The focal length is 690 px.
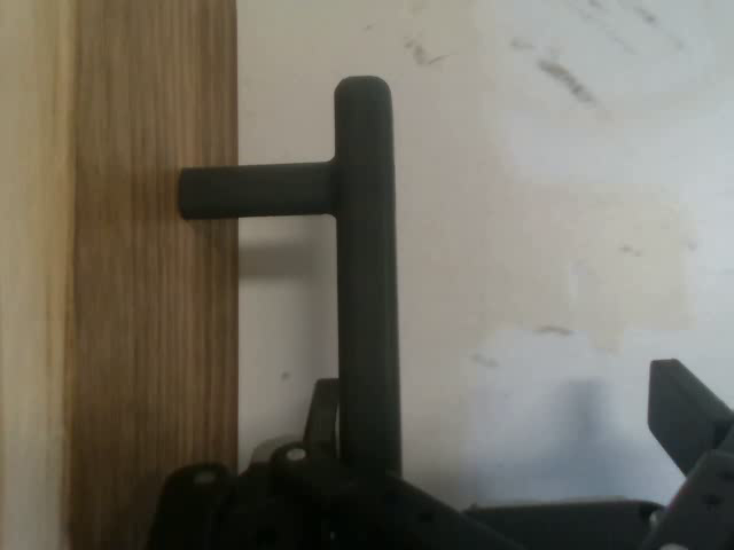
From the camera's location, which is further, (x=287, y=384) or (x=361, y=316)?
(x=287, y=384)

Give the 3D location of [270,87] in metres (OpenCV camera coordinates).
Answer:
(-0.035, -0.067, 0.248)

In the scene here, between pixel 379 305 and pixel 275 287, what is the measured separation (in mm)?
102

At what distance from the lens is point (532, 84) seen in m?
0.24

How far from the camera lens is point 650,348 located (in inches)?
8.96

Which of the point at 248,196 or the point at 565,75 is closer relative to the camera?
the point at 248,196

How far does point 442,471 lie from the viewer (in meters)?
0.23

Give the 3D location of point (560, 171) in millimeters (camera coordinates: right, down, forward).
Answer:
(65, -35, 236)

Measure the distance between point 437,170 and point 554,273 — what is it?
5.3cm

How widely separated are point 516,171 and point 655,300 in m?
0.06

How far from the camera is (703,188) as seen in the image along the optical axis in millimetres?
230

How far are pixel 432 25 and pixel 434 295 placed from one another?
0.311ft

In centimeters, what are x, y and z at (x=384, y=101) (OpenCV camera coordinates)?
(0.4, -3.8, 15.2)

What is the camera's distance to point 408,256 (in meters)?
0.24

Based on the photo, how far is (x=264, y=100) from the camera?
0.25 meters

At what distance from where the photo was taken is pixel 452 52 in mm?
243

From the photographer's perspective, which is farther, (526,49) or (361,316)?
(526,49)

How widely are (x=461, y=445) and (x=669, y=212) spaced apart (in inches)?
4.06

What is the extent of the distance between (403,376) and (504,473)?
0.04m

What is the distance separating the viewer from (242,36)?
25.1 cm

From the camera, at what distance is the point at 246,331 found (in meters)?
0.24
